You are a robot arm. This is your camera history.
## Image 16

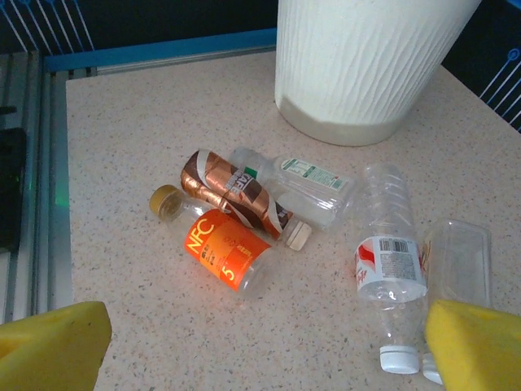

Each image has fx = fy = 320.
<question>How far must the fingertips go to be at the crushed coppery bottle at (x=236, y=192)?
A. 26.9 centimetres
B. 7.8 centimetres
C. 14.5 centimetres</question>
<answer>A. 26.9 centimetres</answer>
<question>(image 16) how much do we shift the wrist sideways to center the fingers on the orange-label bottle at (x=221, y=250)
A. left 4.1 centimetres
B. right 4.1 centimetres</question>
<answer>A. left 4.1 centimetres</answer>
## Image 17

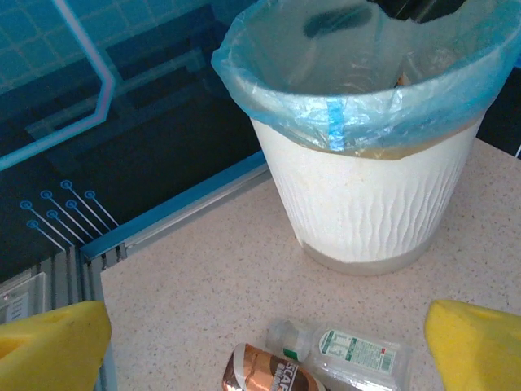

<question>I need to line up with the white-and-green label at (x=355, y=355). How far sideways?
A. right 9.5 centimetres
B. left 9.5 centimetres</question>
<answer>A. right 9.5 centimetres</answer>
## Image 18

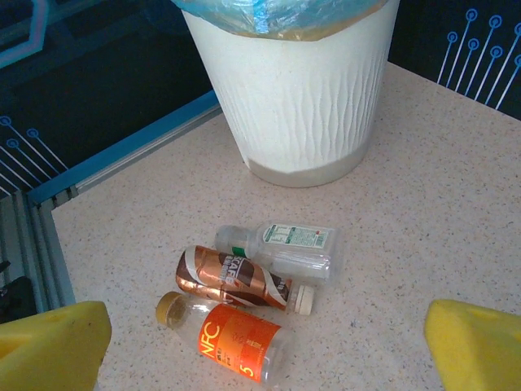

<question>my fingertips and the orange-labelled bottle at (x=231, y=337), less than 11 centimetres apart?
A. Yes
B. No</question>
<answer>B. No</answer>
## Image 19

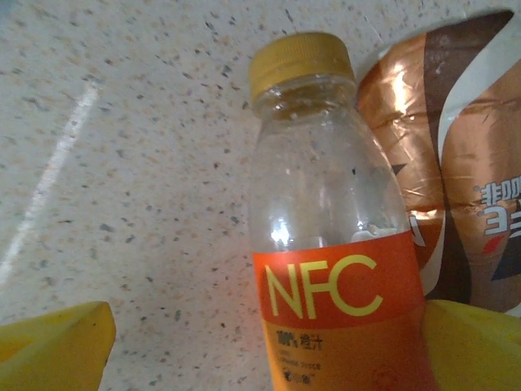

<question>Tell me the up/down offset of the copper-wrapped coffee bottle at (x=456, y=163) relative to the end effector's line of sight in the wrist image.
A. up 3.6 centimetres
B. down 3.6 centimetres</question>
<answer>A. up 3.6 centimetres</answer>
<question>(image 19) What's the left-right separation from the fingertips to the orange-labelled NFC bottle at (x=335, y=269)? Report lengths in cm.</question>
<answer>right 2.0 centimetres</answer>
